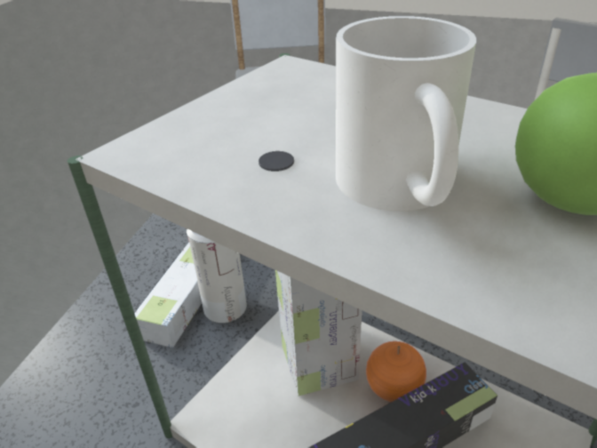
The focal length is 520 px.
(1) Tell me the distance from the camera to the mug near (x=395, y=110). [cm] Digits only.
Solution: 24.1
(2) What depth would a depth sensor at the camera report for the can near (x=218, y=279)? [cm] Digits only.
Solution: 58.9
(3) I need to know if the coin near (x=276, y=161) is closer than 16 centimetres to the camera.
Solution: No.
(4) I'm trying to tell which is farther from the camera, the spot at pixel (x=298, y=36) or the spot at pixel (x=532, y=299).
Solution: spot at pixel (x=298, y=36)
